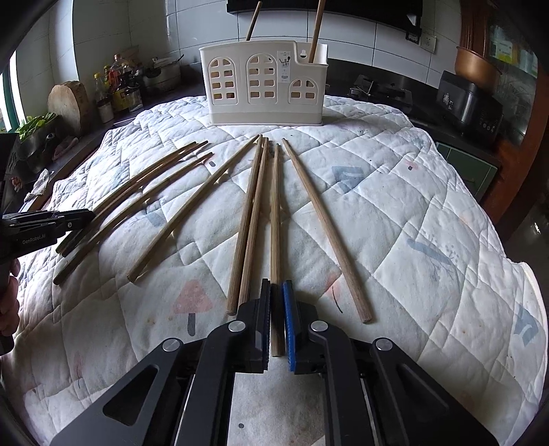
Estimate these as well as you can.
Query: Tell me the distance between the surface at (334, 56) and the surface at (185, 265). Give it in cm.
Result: Around 111 cm
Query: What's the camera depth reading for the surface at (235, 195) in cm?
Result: Around 19 cm
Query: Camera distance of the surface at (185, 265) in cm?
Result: Around 14 cm
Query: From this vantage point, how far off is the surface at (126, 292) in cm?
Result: Around 13 cm
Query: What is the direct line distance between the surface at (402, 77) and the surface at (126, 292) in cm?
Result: Around 127 cm
